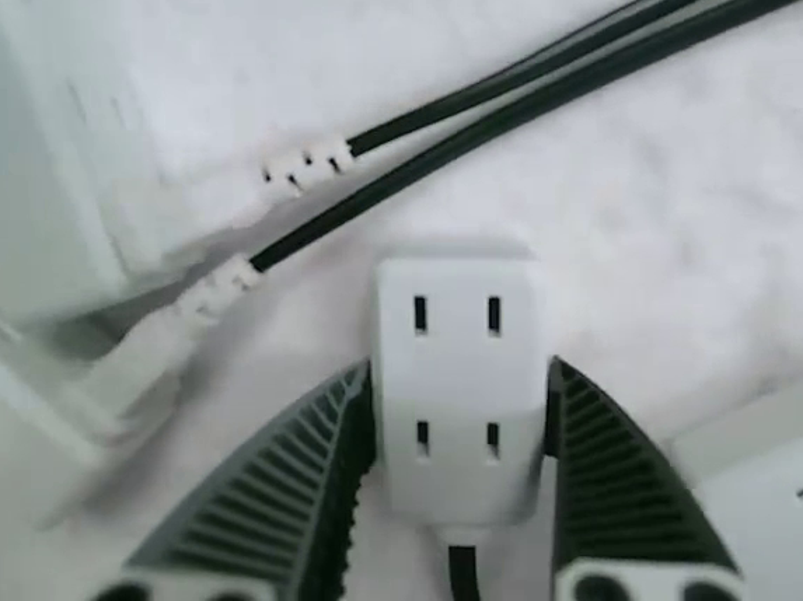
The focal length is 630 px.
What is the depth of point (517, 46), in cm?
11.0
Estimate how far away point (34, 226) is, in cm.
9.3
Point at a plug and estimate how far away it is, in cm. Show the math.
Pixel: (460, 362)
Edge pixels: (376, 392), (546, 396)
Size in pixels = √((546 - 376)² + (396 - 392)²) = 170 px
Real size ≈ 2.9 cm
Depth = focal length · real size / size in pixels = 630 · 2.9 / 170 = 10.7 cm
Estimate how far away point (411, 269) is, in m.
0.102
